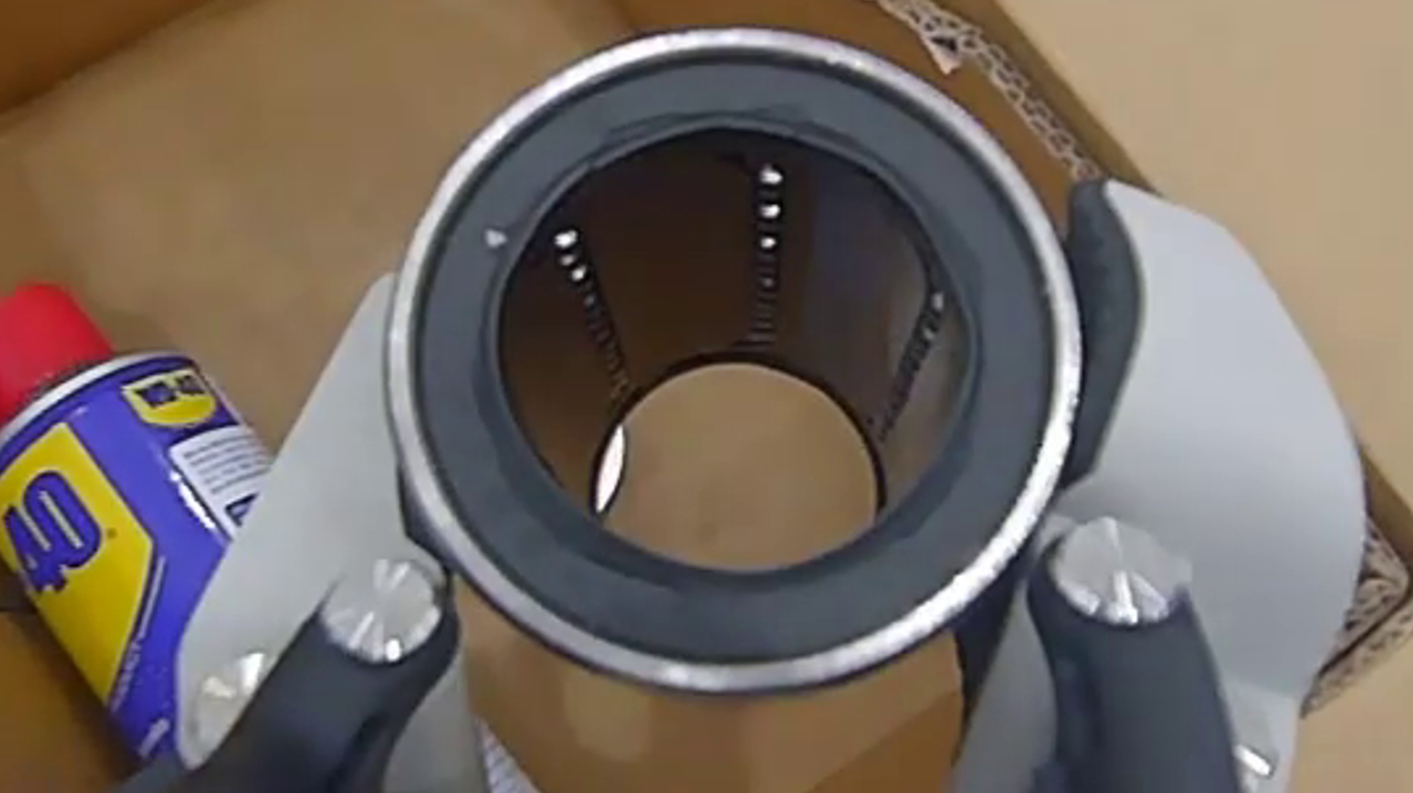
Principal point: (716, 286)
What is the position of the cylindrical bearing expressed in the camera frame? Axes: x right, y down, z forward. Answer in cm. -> [0.0, -0.9, 11.1]
